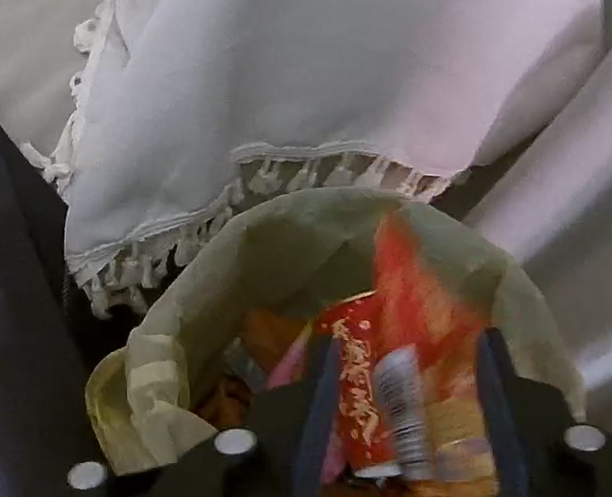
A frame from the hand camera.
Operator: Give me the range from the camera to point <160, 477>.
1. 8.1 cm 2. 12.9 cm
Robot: 1.
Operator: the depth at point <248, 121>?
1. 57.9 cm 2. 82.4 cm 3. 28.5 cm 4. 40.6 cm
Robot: 3.
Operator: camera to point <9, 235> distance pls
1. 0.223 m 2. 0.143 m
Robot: 1.
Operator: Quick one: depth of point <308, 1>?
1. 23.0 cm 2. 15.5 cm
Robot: 1.
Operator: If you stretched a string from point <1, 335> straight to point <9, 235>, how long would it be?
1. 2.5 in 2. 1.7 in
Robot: 1.
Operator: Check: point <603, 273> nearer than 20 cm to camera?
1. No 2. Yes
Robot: 1.
